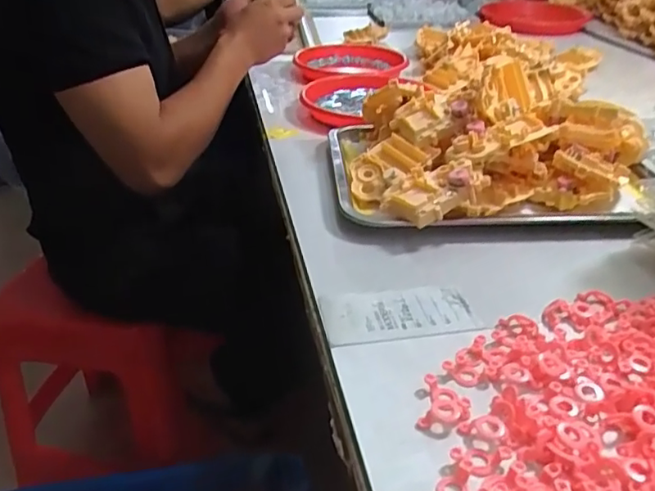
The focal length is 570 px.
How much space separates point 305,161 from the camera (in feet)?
2.37

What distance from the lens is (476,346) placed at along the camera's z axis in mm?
407

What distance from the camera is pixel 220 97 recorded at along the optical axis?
79.3cm

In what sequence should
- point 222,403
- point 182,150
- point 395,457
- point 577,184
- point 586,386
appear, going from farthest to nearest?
point 222,403 → point 182,150 → point 577,184 → point 586,386 → point 395,457

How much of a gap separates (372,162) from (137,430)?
88.4 centimetres

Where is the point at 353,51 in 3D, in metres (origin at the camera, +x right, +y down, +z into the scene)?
(0.051, -0.388, 1.143)

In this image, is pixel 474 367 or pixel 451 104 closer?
pixel 474 367

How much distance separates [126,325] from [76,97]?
0.39 m

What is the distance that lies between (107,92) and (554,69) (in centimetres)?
67.3

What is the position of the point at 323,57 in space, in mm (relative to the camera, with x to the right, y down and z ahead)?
(-7, -367, 1119)

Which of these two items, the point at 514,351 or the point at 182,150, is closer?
the point at 514,351

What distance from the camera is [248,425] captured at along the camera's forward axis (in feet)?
4.02

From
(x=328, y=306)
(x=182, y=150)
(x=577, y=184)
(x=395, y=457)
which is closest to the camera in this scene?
(x=395, y=457)

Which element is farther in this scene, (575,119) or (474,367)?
(575,119)

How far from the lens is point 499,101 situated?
24.49 inches

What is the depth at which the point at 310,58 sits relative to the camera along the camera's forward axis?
43.85 inches

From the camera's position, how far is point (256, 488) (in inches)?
38.63

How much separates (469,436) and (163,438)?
3.342 feet

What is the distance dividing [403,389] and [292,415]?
2.919 ft

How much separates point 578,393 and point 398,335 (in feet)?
0.42

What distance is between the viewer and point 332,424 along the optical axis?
368 millimetres

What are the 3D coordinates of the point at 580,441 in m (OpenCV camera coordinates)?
(0.146, 0.113, 0.331)

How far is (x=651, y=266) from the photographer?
523 mm
